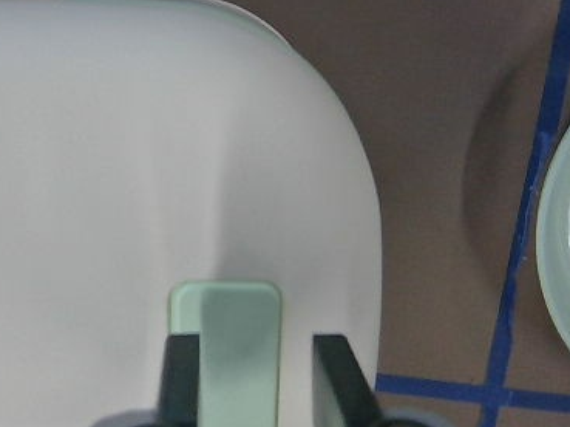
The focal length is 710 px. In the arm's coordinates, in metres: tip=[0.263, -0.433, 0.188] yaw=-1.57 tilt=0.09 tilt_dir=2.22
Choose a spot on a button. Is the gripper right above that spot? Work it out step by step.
Button: pixel (226, 368)
Where the gripper would land: (257, 373)
Error right in the picture ≈ -0.007 m
Error up in the picture ≈ 0.002 m
Picture right, in the arm's axes = (cos(yaw), sin(yaw)) = (cos(-1.57), sin(-1.57)) = (0.001, -1.000)
Picture up, in the arm's axes = (-sin(yaw), cos(yaw)) = (1.000, 0.001)
Move = error right × picture right + error up × picture up = -0.007 × (0.001, -1.000) + 0.002 × (1.000, 0.001) = (0.002, 0.007) m
Goal = tip + move = (0.263, -0.433) + (0.002, 0.007) = (0.265, -0.426) m
Length of the move = √(0.002² + 0.007²) = 0.007 m
Lined up (within 0.02 m)? 0.007 < 0.02, so yes
